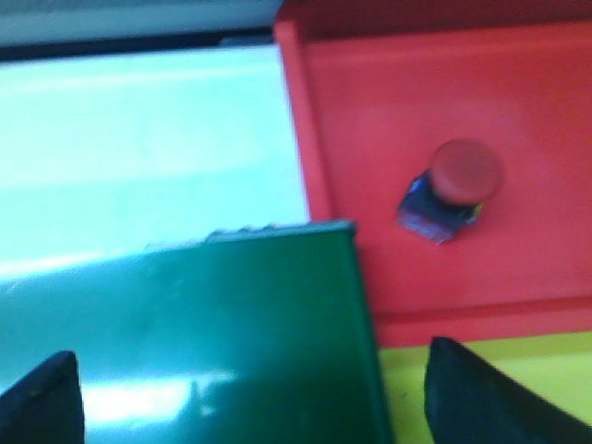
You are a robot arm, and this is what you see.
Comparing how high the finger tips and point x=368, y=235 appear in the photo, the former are lower.
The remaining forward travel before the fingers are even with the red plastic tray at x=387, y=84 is 30 centimeters.
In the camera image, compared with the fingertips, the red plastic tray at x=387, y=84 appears higher.
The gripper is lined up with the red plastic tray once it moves 10 centimeters right and 4 centimeters up.
